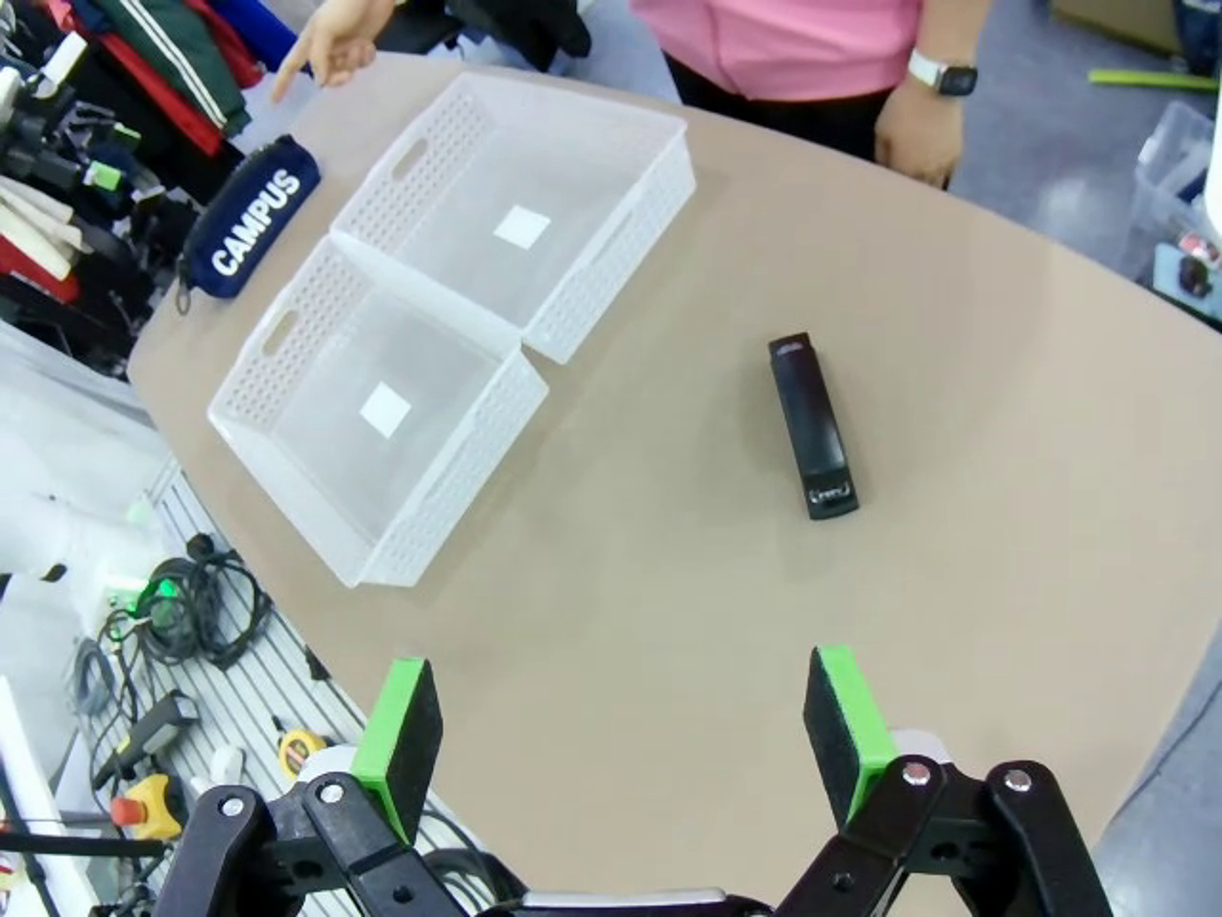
check: width of the stapler at 814,425 < 1 cm?
A: No
B: Yes
A
Before I go further, how long is the stapler at 814,425?
A: 2.6 cm
B: 11.9 cm
C: 1.2 cm
D: 5.6 cm
B
